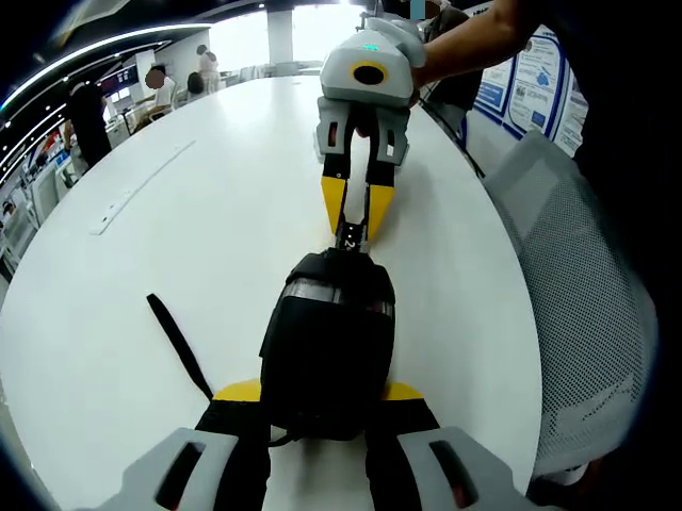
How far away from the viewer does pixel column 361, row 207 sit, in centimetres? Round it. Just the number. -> 24
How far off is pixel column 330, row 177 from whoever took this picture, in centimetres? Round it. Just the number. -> 18
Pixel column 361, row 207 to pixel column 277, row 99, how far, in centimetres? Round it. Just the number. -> 65
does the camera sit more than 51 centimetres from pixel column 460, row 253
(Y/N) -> N
